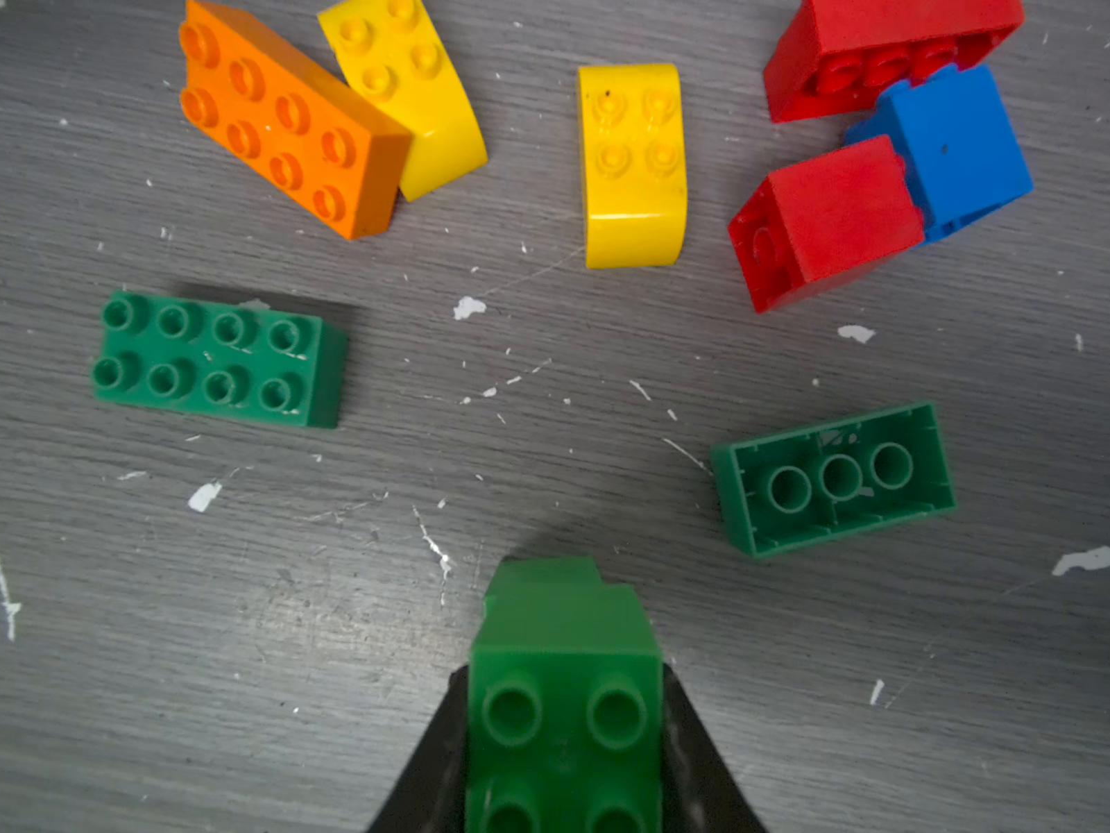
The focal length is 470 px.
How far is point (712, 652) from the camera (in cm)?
15.6
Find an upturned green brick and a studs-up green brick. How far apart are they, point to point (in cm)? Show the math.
Upturned green brick: pixel (837, 479), depth ≈ 14.2 cm
Studs-up green brick: pixel (218, 361), depth ≈ 13.9 cm
Gap in the image plane ≈ 18.9 cm
Depth gap = 14.2 − 13.9 = 0.3 cm
Distance = √(gap in the image plane² + depth gap²) = √(18.9² + 0.3²) = 18.9 cm
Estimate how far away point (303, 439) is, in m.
0.16
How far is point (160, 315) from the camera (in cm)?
13.5
